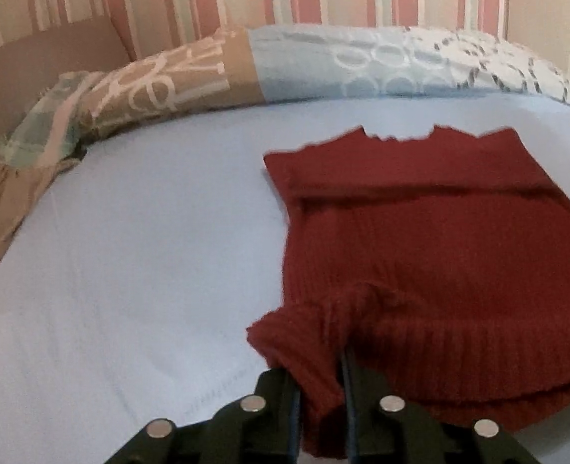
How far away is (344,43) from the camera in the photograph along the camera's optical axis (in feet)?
2.24

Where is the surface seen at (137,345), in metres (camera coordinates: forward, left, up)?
(0.246, 0.137, -0.099)

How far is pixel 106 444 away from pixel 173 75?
0.80 metres

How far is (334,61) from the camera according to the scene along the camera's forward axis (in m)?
0.67

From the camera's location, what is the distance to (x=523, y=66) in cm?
66.8

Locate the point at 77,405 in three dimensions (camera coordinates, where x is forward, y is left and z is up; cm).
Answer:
(20.0, 19.4, -14.6)

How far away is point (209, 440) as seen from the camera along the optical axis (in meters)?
0.06

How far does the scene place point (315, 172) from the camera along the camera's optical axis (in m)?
0.38

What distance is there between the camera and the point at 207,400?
0.655ft

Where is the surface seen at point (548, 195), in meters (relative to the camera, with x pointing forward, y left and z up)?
(0.315, -0.363, 0.063)

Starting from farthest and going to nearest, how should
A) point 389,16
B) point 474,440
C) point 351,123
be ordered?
point 389,16 → point 351,123 → point 474,440

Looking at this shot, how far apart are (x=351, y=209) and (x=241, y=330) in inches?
6.99

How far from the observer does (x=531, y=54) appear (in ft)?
2.60

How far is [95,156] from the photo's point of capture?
0.70 metres

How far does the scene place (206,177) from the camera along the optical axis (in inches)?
18.71

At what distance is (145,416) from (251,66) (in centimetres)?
74.3

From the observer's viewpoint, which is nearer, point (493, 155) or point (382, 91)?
point (493, 155)

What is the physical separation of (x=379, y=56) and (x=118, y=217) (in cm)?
68.0

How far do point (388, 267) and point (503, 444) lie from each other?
0.22 m

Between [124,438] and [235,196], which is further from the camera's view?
[235,196]

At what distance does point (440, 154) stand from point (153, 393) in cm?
44.9

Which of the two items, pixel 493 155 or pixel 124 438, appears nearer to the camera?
pixel 124 438

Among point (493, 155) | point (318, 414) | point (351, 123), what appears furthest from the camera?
point (351, 123)
